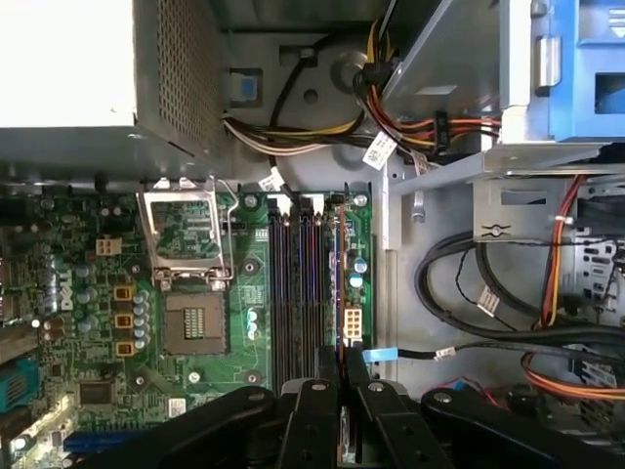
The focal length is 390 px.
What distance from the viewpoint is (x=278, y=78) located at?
10.18 inches

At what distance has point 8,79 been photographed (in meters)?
0.11

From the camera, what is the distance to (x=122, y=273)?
251mm

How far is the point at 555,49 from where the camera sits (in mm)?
105

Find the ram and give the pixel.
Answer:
[337,282]

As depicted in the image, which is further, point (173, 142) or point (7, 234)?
point (7, 234)

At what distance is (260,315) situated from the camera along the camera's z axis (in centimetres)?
25.5

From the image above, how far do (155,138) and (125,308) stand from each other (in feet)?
0.53

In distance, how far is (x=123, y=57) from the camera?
10.8cm

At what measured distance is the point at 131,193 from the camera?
25.2 cm

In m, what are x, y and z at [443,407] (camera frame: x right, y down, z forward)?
(0.035, 0.045, 0.102)

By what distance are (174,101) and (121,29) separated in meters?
0.04

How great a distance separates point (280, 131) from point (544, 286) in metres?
0.18

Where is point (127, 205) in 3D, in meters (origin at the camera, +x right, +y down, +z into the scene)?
(-0.120, -0.022, 0.249)

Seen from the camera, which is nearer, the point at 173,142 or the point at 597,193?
the point at 173,142

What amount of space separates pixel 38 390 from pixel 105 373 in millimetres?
46

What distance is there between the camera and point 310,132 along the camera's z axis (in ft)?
0.83
